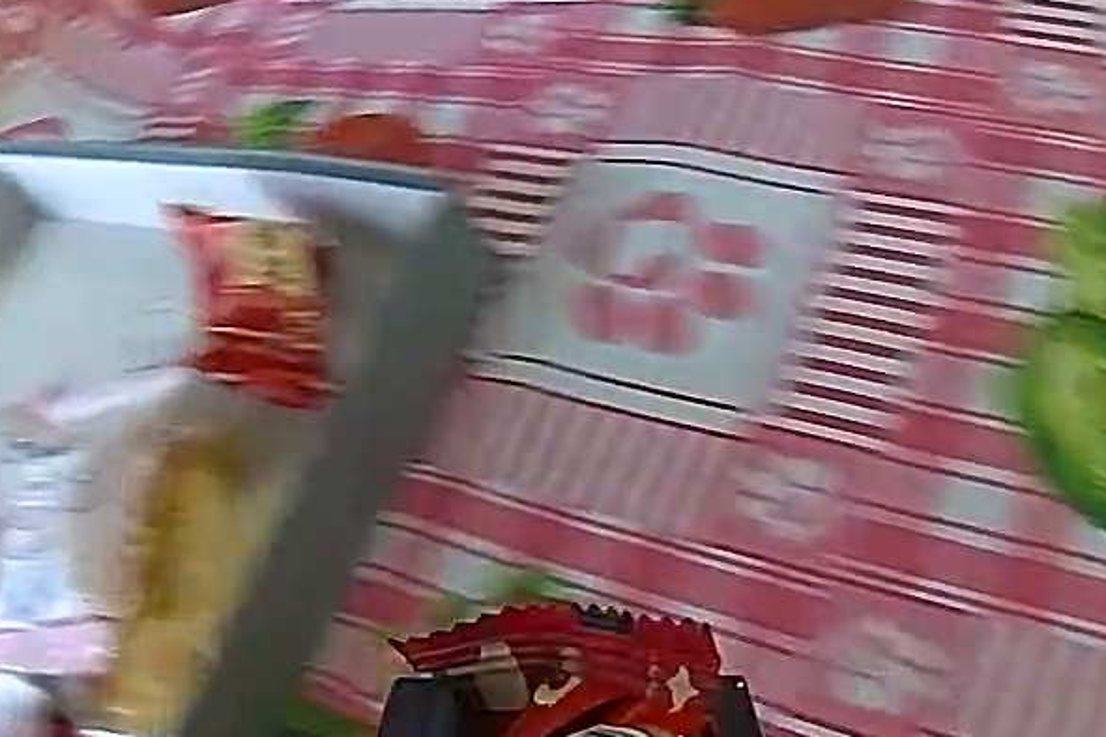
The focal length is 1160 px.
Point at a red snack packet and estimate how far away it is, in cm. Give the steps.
Pixel: (259, 272)
Edges: (201, 312), (325, 300)
Apparent size = sqrt((325 - 201)^2 + (312 - 300)^2) = 125 px
Physical size ≈ 3.0 cm
Distance from the camera = focal length * physical size / apparent size = 1160 * 3.0 / 125 = 27.8 cm
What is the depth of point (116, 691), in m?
0.238
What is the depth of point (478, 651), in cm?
12.9
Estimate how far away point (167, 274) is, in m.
0.325
